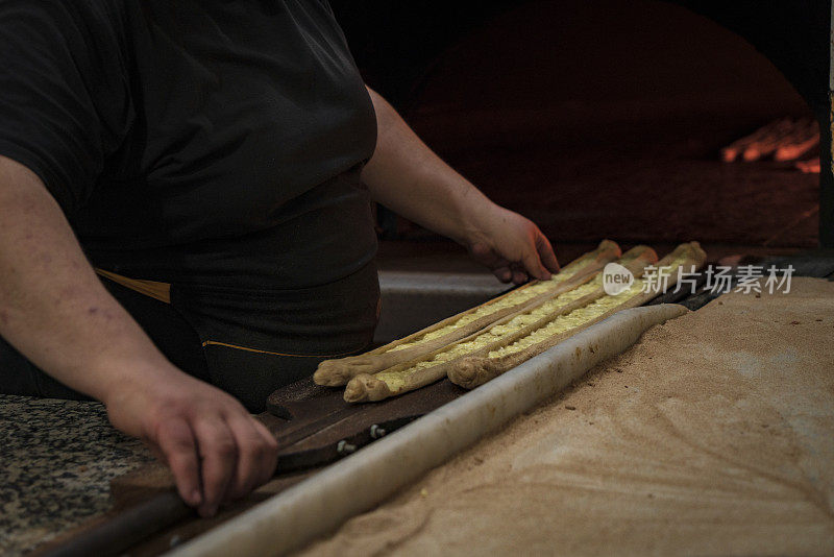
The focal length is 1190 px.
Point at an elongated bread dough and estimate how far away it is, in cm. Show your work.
Location: (485, 340)
Edges: (347, 400), (654, 259)
Span in pixels = √((654 - 347)² + (400 - 259)²) = 338 px
Actual span ≈ 38.0 cm
Distance from the camera = focal length × actual span / span in pixels = 1190 × 38.0 / 338 = 133.8 cm
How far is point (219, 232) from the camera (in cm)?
124.7
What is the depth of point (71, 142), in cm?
107.4
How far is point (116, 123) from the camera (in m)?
1.16
